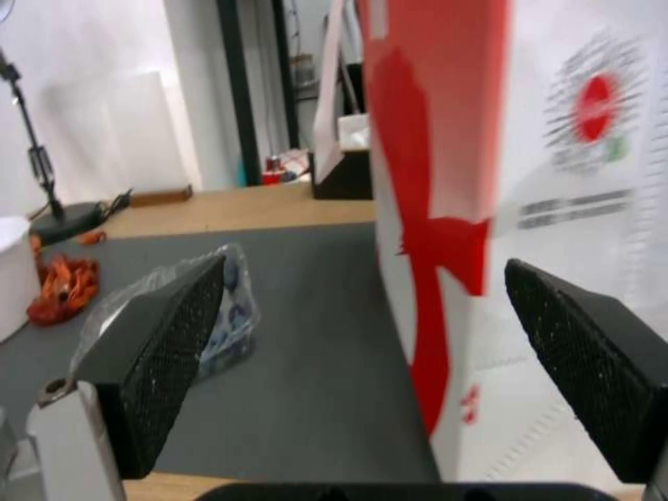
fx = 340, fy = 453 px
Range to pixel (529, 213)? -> Approximately 15.3cm.
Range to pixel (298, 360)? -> Approximately 36.0cm.
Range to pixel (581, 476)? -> Approximately 21.0cm.
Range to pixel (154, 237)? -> Approximately 67.8cm.
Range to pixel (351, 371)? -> Approximately 33.8cm.
